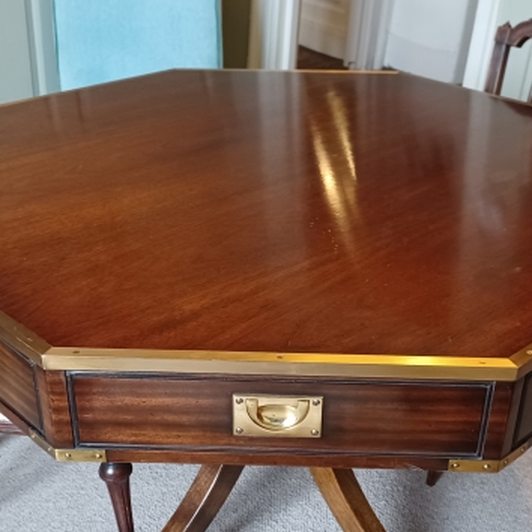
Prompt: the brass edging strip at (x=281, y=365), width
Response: 0.02 m

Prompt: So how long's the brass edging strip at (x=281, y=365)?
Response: 0.60 m

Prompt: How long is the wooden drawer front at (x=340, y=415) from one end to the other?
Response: 0.54 m

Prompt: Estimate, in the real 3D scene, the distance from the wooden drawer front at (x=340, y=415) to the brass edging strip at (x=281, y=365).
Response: 0.12 m

